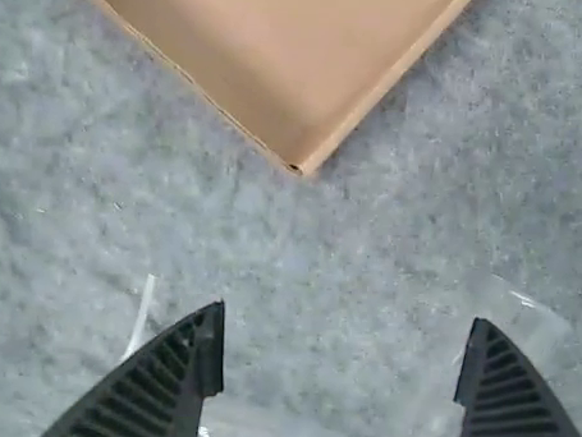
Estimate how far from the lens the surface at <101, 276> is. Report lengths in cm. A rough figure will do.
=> The depth is 26 cm.
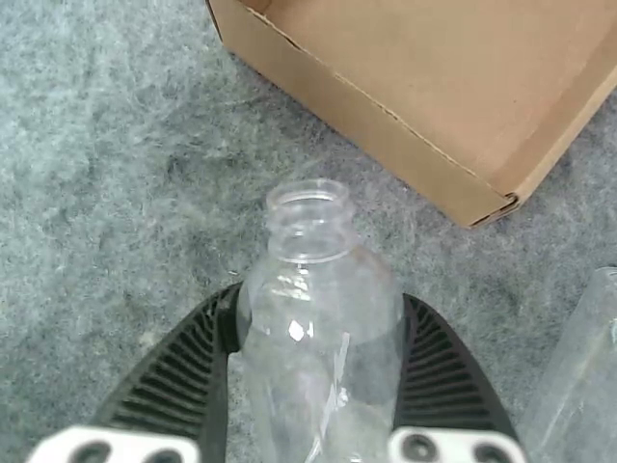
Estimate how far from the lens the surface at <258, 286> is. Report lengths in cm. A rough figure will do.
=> The depth is 12 cm.
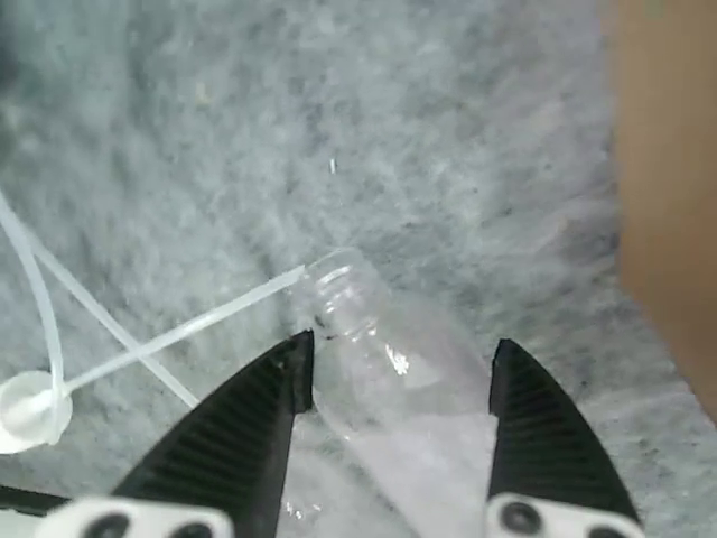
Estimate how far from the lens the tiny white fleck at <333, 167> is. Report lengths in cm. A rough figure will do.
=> The depth is 13 cm.
